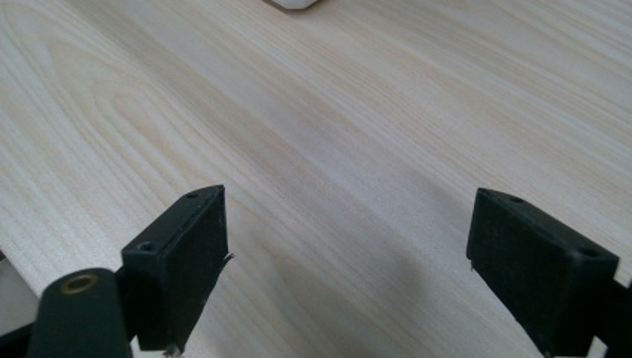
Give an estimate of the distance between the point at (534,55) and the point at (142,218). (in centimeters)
20.3
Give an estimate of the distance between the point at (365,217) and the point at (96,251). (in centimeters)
10.6
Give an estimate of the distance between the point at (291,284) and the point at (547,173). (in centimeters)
11.9
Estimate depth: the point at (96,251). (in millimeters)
124
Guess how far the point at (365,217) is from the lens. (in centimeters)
13.1
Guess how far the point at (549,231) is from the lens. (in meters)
0.070
